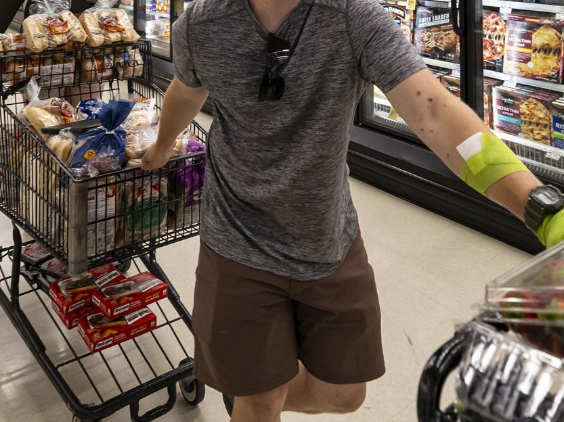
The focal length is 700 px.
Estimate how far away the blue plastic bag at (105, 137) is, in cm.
192.8
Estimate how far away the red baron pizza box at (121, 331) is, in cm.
224.0
